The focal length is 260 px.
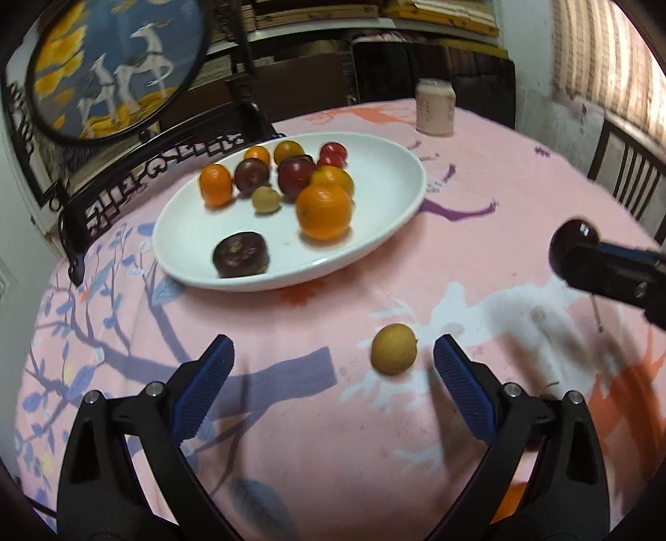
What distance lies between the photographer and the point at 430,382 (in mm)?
118

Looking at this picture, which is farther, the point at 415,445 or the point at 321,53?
the point at 321,53

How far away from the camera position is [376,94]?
7.447 feet

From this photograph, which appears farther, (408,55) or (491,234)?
(408,55)

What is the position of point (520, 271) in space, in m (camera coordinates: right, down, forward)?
(0.142, 0.005, 0.157)

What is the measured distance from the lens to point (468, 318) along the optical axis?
0.14 m

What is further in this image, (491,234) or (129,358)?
(491,234)

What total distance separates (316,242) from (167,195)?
0.933ft

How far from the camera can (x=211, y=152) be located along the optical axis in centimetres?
35.5

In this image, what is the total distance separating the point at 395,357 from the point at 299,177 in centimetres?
16.9

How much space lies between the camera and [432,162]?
276 millimetres

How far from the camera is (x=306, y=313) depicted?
0.516 feet

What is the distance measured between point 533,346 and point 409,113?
486 millimetres

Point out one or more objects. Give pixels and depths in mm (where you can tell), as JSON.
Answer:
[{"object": "white oval plate", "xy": [386, 224]}, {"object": "small yellow-brown fruit", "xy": [393, 348], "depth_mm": 116}]

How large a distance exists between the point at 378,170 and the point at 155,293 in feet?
0.81

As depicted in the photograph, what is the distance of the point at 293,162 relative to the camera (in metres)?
0.22

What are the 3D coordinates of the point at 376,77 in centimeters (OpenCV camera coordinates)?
(46.4, -201.6, 220.0)

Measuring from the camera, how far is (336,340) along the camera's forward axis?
0.14 meters
